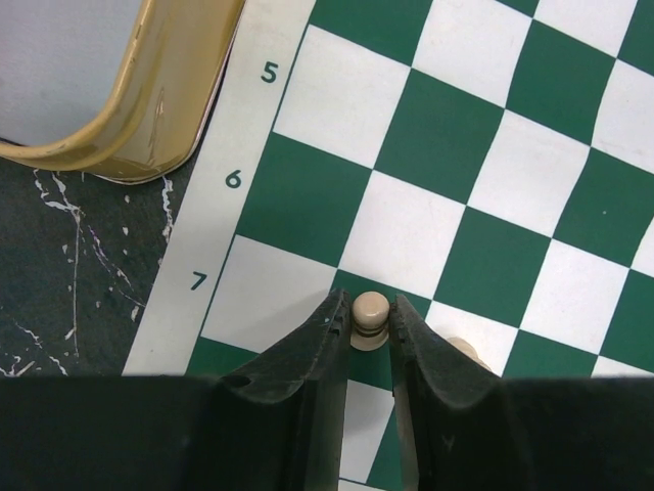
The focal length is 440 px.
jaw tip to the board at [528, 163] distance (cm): 7.9
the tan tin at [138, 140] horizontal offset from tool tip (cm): 5.6 to the left
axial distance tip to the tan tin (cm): 0.9
